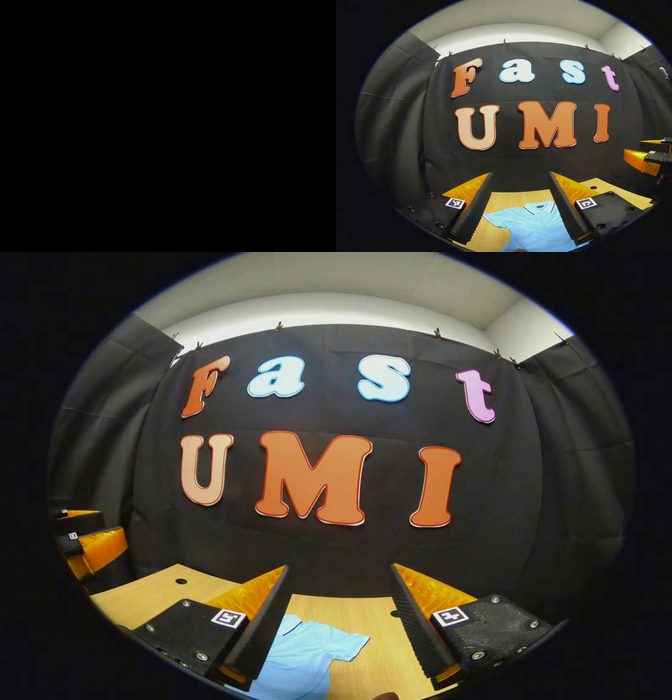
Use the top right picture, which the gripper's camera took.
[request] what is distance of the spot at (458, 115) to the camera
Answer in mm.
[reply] 735 millimetres
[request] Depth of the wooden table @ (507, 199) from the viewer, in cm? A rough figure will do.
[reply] 56 centimetres
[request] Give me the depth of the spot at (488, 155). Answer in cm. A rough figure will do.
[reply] 69 centimetres
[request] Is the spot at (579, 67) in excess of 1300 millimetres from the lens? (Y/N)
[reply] N
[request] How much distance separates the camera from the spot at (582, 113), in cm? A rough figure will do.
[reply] 63 centimetres
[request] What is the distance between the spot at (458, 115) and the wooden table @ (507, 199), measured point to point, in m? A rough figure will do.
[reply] 0.71 metres
